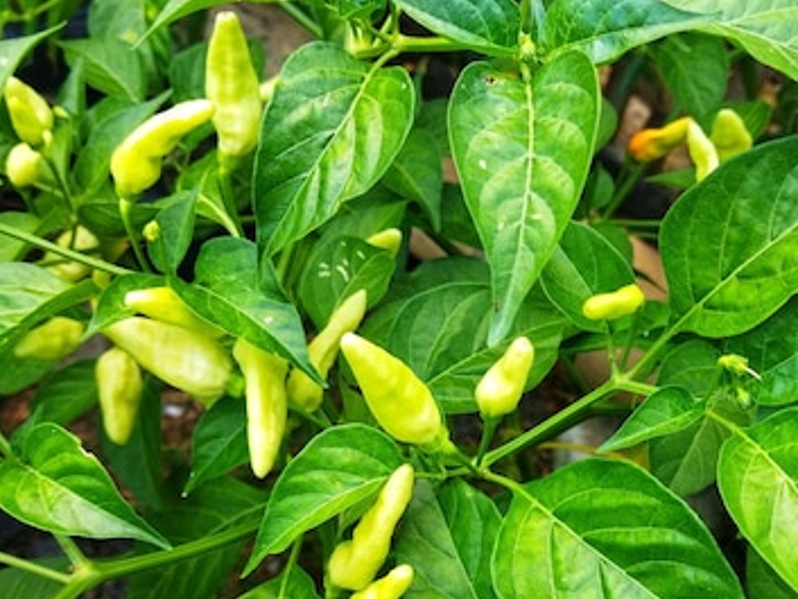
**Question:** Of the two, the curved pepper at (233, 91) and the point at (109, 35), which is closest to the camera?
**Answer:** the curved pepper at (233, 91)

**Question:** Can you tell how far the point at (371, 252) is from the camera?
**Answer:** 15.8 inches

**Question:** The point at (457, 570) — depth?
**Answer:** 14.6 inches

